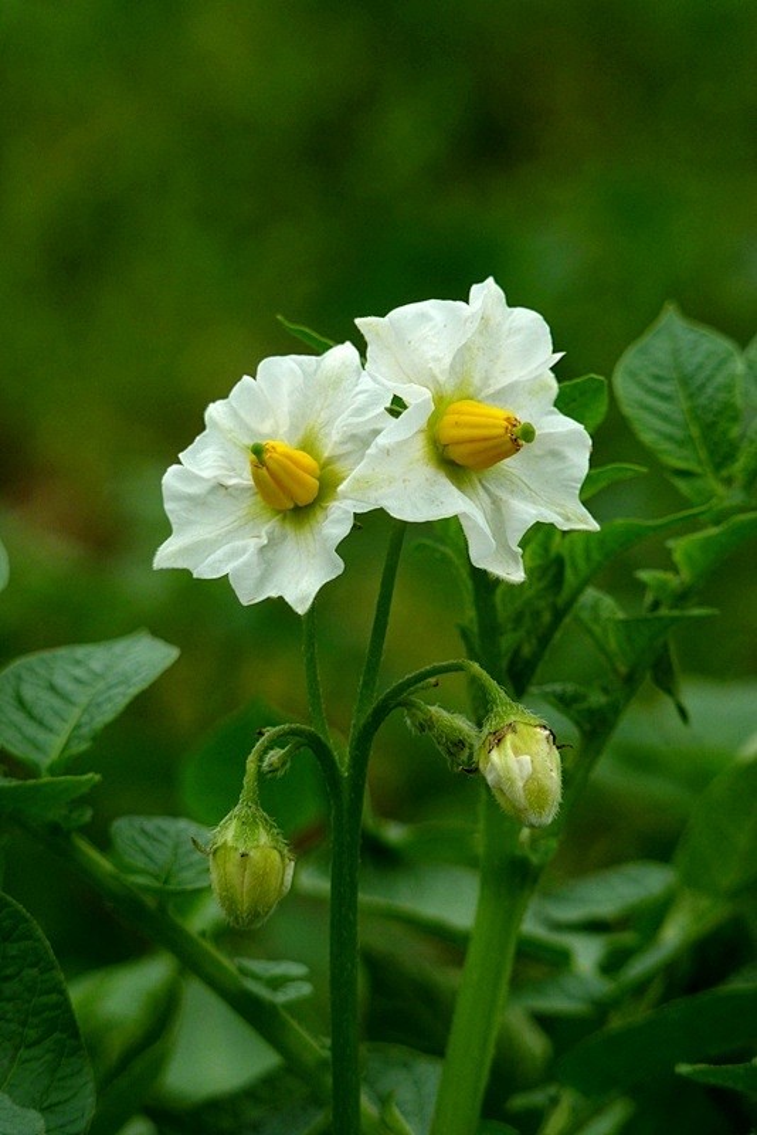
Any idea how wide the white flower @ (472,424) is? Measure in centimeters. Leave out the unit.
3.0

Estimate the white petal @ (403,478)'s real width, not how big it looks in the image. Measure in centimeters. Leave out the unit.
1.1

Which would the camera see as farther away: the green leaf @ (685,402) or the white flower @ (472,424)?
green leaf

